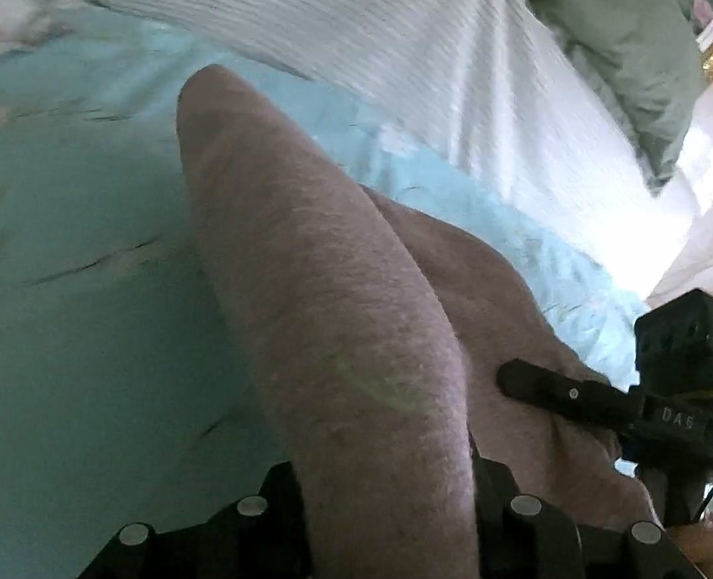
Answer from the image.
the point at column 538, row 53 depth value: 0.49 m
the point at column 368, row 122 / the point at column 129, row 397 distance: 0.42 m
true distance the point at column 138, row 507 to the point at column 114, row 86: 0.34 m
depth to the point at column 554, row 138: 0.59 m
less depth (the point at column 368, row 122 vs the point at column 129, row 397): the point at column 129, row 397
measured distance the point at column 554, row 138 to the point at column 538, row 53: 0.16 m
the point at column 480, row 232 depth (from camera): 0.51 m
